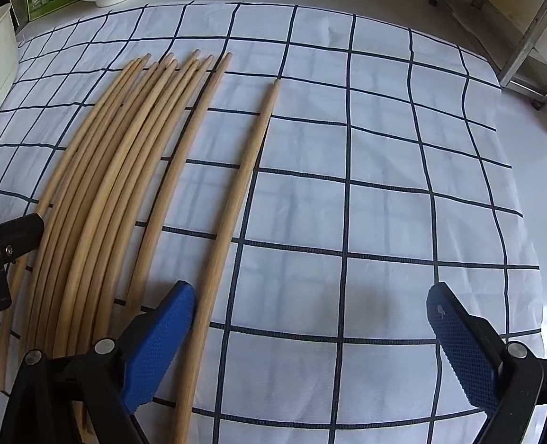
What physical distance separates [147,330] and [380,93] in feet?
0.63

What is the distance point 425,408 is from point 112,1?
1.555 ft

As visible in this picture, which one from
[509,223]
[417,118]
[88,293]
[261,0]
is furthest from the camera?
[261,0]

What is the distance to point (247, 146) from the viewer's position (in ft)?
0.50

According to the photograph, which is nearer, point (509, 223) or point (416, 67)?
point (509, 223)

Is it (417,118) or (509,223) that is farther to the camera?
(417,118)

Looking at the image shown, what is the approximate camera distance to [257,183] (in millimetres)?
143

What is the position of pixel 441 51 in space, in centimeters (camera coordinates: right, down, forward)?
(12.8, -13.6, 17.3)

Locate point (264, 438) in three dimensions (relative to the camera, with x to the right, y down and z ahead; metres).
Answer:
(-0.007, 0.087, 0.094)

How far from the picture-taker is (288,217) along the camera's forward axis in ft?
0.44

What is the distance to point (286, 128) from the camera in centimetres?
15.8

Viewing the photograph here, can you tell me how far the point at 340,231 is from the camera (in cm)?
13.3

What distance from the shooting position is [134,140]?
14.6 cm

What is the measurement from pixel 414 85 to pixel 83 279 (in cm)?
23.9

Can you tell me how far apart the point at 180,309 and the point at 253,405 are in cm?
4.9

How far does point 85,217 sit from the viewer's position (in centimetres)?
12.8

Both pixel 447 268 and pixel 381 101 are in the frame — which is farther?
pixel 381 101

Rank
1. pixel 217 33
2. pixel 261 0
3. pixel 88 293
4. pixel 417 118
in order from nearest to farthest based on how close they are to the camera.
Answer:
pixel 88 293
pixel 417 118
pixel 217 33
pixel 261 0

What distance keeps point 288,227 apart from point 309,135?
57 millimetres

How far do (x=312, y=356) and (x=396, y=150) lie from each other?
12.0 cm

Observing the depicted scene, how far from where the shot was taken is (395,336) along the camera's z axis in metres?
0.11

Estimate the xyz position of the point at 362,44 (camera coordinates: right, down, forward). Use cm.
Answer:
(6.3, -13.3, 18.0)

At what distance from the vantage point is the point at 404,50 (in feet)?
0.57
